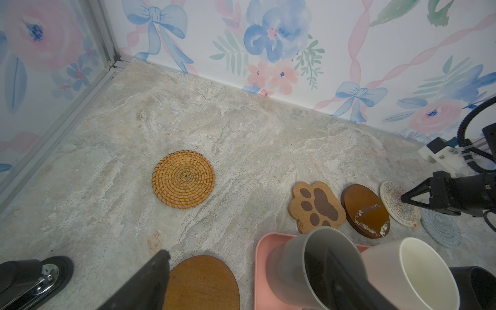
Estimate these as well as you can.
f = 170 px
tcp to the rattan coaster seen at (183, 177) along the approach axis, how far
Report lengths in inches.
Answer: Around 7.8 in.
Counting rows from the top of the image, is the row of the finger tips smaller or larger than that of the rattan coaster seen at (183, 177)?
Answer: Larger.
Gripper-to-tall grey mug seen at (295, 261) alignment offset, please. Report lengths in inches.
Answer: 2.2 in to the right and 3.8 in down.
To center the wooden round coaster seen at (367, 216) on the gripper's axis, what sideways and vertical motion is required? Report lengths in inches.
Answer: 9.9 in to the right and 6.8 in down.
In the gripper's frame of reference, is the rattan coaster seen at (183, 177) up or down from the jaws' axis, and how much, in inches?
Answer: 3.1 in down.
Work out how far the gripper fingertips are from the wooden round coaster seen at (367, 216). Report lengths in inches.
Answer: Around 14.5 in.
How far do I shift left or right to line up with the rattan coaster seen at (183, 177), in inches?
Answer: 4.2 in to the left.
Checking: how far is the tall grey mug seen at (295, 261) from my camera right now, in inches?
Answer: Around 7.6 in.
